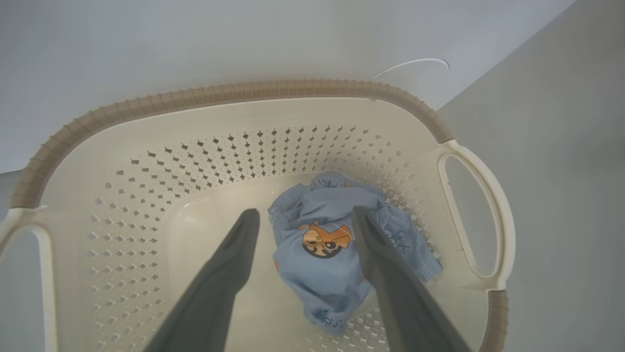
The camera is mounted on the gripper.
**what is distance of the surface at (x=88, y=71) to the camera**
Approximately 14.0 cm

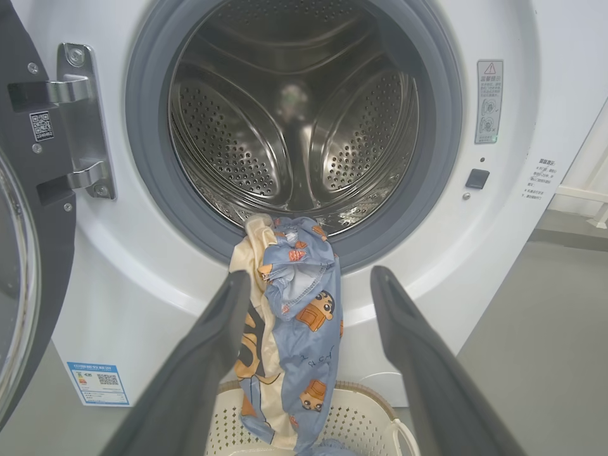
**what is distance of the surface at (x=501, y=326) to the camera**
Approximately 80.5 cm

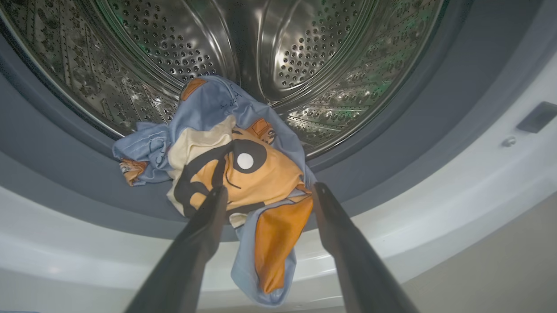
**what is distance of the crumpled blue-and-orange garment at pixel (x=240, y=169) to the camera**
Approximately 18.9 cm

